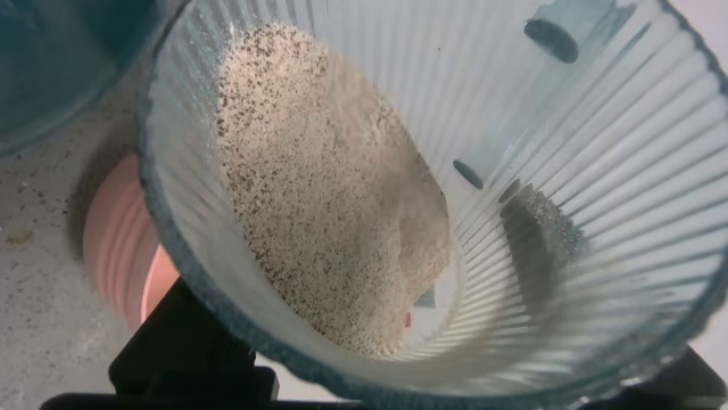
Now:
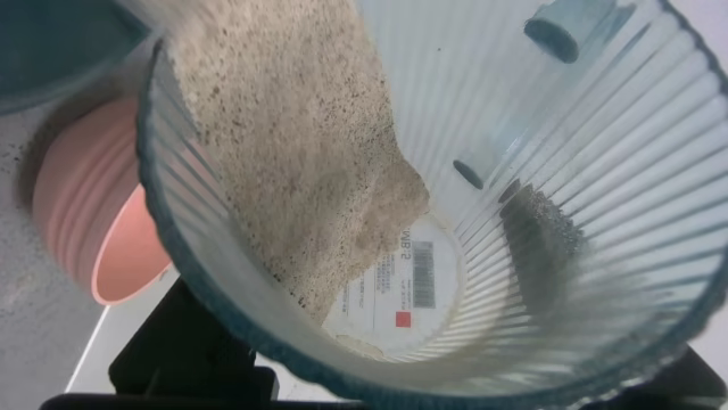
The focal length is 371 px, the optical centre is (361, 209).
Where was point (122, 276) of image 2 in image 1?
hidden
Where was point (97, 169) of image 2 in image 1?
[132, 210]
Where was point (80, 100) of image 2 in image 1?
[114, 147]
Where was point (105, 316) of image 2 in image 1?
hidden
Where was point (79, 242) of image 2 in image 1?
[124, 285]
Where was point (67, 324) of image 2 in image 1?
hidden
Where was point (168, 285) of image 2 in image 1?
hidden
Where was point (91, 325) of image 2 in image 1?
hidden
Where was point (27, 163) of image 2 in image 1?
[76, 215]
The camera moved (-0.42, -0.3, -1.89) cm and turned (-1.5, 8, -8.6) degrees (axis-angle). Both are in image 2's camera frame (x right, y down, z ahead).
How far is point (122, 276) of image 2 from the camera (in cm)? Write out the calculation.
Match in image 1: hidden, so can't triangulate
Depth ~ 27.3 cm
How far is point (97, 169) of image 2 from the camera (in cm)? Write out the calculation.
Match in image 1: (132, 210)
Lens distortion: small
Without the rotation = (132, 210) rotated by (1.5, -8, 8.6) degrees = (56, 158)
Disparity in x = 56 - 97 = -41 px
Pixels from centre = 56 - 361 = -305 px
Depth = (focal length * move right - pixels from centre * move ahead) / disparity = (371 * (-0.42) - (-305) * (-1.89)) / (-41) = (-155.82 - 576.45) / (-41) = -732.27 / (-41) = 17.9 cm
